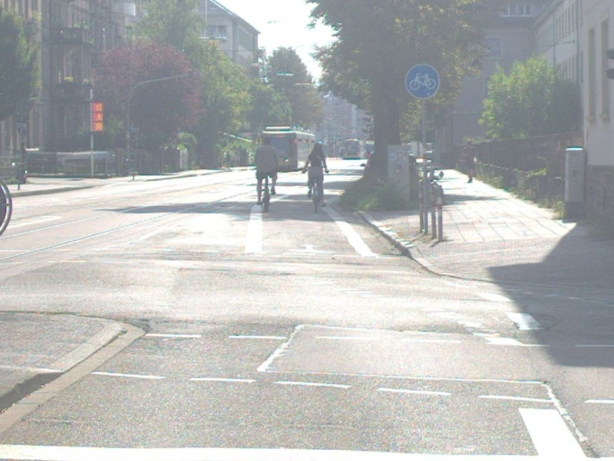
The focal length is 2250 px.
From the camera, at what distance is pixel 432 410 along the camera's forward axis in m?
13.7

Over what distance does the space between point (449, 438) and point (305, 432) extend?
2.62 ft

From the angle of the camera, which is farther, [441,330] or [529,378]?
[441,330]

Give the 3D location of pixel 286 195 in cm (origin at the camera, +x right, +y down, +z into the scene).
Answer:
(-49, -84, 5345)

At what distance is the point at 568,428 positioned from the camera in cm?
1295

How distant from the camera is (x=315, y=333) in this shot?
18817 mm

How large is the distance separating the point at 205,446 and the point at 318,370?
4.21 metres

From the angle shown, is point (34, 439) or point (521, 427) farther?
point (521, 427)

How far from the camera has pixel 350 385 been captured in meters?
15.1

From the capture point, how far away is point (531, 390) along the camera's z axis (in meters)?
15.2

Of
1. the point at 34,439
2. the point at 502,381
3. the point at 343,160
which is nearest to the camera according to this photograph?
the point at 34,439

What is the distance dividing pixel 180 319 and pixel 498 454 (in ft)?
26.8

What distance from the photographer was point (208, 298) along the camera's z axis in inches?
901

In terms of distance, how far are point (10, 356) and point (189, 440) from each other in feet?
14.7

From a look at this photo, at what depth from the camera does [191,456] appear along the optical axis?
452 inches

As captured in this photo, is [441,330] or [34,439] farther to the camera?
[441,330]

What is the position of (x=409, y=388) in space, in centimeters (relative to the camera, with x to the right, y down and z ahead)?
(68, 104, 1492)

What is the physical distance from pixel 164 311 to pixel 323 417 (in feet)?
24.3

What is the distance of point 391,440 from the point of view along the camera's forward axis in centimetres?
1207

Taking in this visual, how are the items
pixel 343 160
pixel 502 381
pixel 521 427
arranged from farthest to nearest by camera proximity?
pixel 343 160 > pixel 502 381 > pixel 521 427

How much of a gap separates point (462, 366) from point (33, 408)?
4024 millimetres

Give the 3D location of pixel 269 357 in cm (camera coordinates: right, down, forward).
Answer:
(-28, 94, 1683)

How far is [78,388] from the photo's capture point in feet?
48.1
